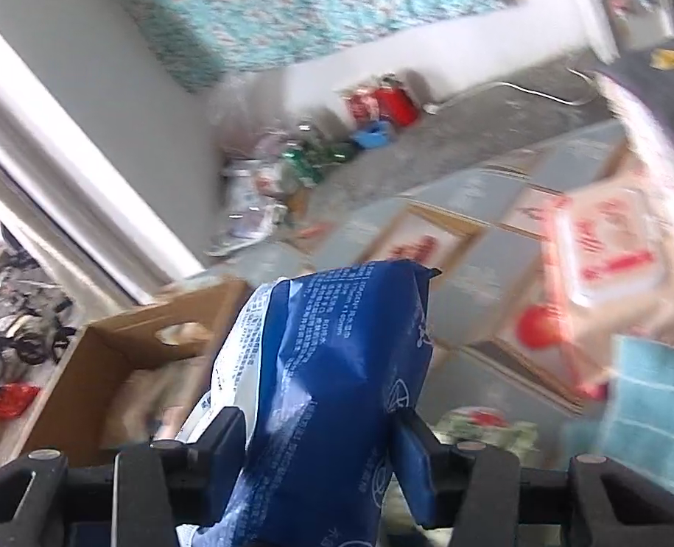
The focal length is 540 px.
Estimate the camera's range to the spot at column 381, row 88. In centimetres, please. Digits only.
188.9
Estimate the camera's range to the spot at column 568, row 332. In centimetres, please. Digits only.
38.6
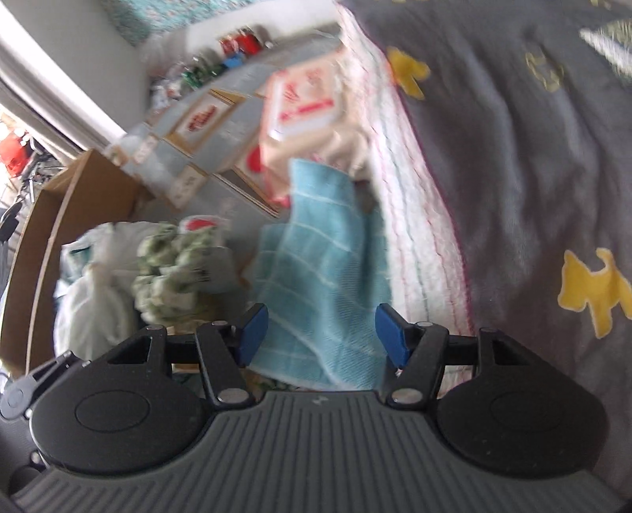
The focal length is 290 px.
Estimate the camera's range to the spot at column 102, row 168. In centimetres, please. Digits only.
36.0
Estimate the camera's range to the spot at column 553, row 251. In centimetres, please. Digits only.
15.7
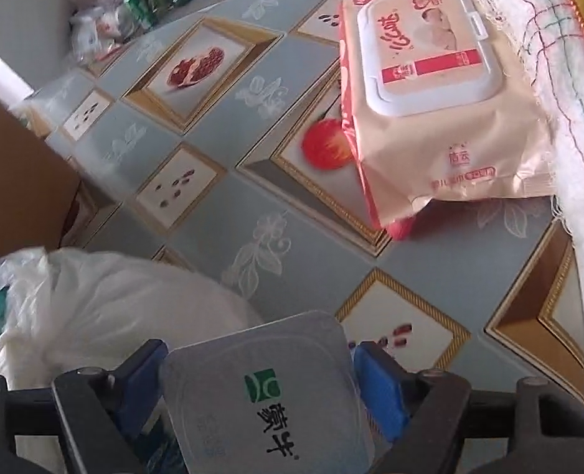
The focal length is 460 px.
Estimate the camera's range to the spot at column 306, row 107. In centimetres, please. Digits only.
34.5
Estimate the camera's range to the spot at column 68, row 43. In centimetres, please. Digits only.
163.0
